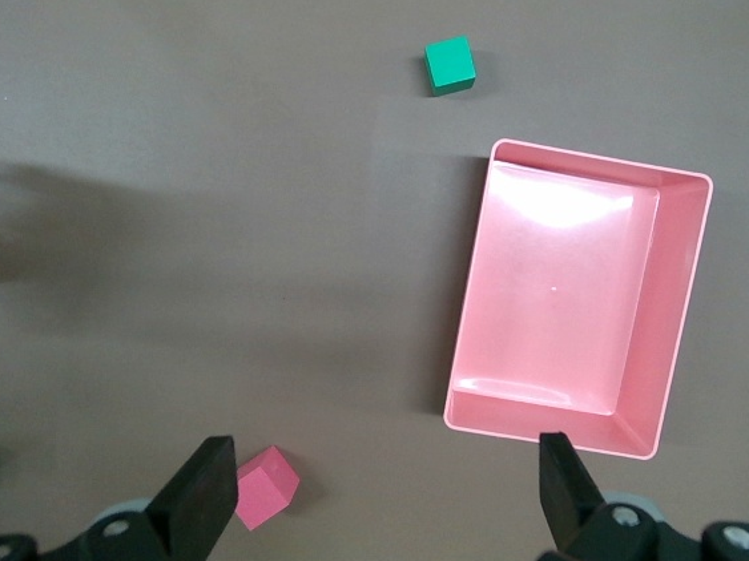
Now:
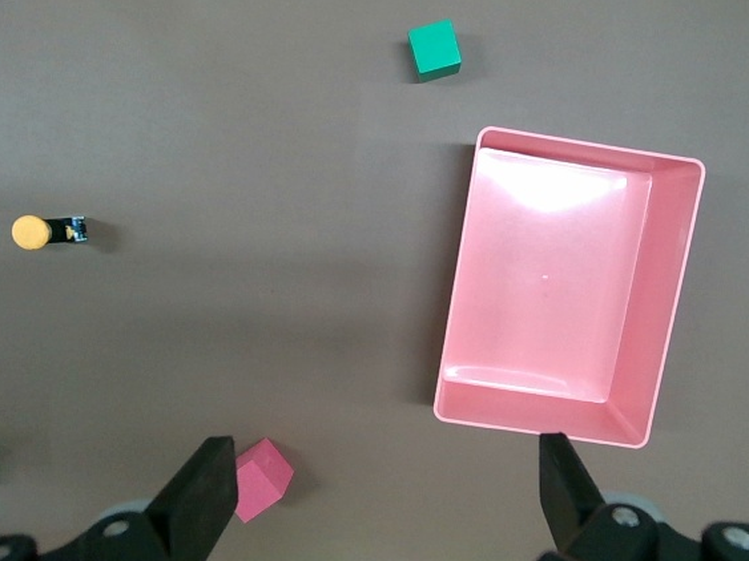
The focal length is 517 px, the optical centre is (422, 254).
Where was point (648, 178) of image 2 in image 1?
[656, 193]
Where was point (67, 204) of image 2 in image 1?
[87, 208]
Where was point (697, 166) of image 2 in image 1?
[705, 181]
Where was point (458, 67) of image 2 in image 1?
[472, 81]
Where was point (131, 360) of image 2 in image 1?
[141, 365]
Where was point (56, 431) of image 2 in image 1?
[63, 435]
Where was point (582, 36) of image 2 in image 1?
[592, 55]
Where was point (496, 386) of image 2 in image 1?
[505, 396]
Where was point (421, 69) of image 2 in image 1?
[436, 83]
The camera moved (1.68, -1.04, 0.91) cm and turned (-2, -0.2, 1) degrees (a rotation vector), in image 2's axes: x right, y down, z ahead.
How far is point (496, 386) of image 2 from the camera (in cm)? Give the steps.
In image 1: (505, 396)
Lens distortion: small
Corrected for the turn = (505, 396) rotated by (2, 0.2, -1) degrees = (508, 375)
Parallax in x = 508 - 496 = 12 px
Pixels from centre = 508 - 422 = 86 px
Depth = (focal length * move right - pixels from centre * move ahead) / parallax = (517 * 1.68 - 86 * 0.91) / 12 = (868.56 - 78.26) / 12 = 790.3 / 12 = 65.9 cm
